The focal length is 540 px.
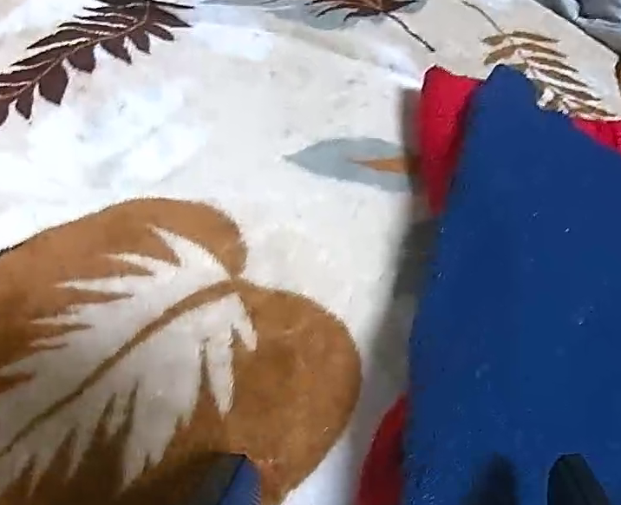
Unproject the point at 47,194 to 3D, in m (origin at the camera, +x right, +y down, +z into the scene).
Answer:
(-0.095, -0.023, 0.175)

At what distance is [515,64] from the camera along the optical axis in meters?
0.34

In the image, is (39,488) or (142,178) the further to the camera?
(142,178)

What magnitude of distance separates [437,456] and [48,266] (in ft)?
0.42

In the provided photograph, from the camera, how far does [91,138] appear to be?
7.72 inches

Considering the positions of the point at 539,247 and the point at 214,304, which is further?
the point at 539,247

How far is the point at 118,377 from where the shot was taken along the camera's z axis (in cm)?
13.6

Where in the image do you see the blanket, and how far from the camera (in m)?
(55, 146), 0.190 m

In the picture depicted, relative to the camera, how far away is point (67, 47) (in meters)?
0.23

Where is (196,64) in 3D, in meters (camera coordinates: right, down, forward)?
(-0.056, -0.090, 0.241)

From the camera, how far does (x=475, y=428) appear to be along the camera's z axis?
0.13 m

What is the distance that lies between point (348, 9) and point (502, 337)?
0.25 metres

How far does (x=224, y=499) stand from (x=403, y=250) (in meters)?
0.12

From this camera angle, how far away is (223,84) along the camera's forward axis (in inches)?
9.22

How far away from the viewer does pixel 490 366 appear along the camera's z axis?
14.4 centimetres

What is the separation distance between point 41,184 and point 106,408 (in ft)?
0.30

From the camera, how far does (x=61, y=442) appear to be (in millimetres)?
121
